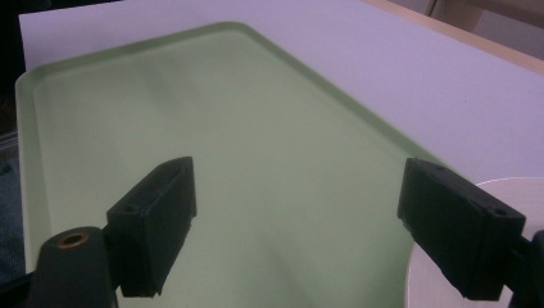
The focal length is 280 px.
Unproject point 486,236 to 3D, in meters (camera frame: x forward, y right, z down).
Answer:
(0.065, 0.051, 0.019)

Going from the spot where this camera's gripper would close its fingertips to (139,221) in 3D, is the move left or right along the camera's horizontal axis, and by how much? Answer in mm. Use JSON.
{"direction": "left", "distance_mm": 38}

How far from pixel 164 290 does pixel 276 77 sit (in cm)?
23.7

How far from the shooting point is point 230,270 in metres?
0.164

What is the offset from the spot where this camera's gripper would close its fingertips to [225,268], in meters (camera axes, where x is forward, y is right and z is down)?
(0.052, -0.036, 0.061)

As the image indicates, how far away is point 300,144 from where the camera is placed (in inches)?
9.49

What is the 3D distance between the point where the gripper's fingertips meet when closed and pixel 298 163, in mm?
114

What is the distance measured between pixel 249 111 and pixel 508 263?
0.231 metres

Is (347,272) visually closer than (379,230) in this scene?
Yes

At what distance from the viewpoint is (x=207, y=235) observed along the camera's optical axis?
0.179 metres

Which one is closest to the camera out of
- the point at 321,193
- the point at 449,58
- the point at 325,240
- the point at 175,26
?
the point at 325,240

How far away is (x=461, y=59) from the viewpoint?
354mm

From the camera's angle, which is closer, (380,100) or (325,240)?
(325,240)

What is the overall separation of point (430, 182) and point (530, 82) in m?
0.355

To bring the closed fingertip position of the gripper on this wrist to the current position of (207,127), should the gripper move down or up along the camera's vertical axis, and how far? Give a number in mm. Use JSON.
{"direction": "up", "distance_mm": 30}

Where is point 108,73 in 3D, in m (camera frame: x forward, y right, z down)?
(0.310, -0.183, -0.090)

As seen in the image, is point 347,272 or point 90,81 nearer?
point 347,272

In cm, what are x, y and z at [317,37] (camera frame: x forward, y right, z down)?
(39.0, 6.4, -16.2)

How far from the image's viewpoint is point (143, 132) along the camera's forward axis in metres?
0.248

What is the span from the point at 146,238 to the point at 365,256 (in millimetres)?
146

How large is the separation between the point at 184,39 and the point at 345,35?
0.224m

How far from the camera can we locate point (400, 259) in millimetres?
171

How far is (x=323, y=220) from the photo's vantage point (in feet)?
0.624

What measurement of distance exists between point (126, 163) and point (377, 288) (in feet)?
0.653

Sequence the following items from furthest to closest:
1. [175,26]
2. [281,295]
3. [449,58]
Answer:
[175,26] → [449,58] → [281,295]

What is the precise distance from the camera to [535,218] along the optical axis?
0.164m

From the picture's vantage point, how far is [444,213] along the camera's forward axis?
7.7 centimetres
